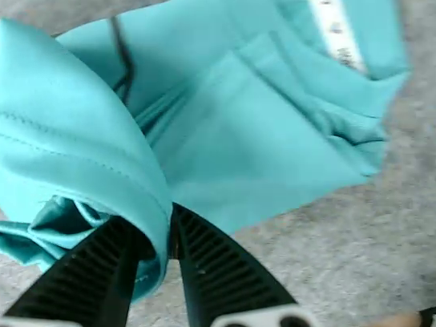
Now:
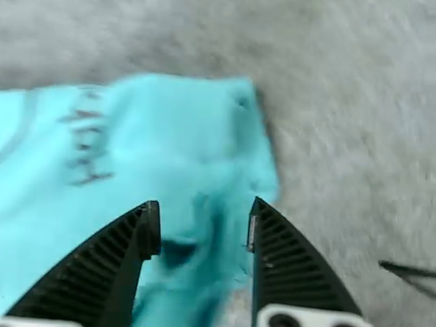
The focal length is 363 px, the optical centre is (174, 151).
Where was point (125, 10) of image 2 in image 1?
out of view
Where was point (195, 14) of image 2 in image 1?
out of view
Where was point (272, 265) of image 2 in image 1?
on the gripper
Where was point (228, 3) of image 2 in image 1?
out of view
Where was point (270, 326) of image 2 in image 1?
on the gripper
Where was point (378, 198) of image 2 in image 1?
out of view
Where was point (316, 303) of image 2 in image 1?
on the gripper
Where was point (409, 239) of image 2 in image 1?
out of view
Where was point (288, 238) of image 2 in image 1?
on the gripper
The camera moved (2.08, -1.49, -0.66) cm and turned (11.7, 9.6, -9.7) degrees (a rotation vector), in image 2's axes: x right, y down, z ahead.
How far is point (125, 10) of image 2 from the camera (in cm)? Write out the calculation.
Same point in image 1: out of view, so can't triangulate
Depth by eye: about 18.5 cm
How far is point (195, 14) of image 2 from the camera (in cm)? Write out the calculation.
Same point in image 1: out of view, so can't triangulate
Depth by eye: about 19.0 cm
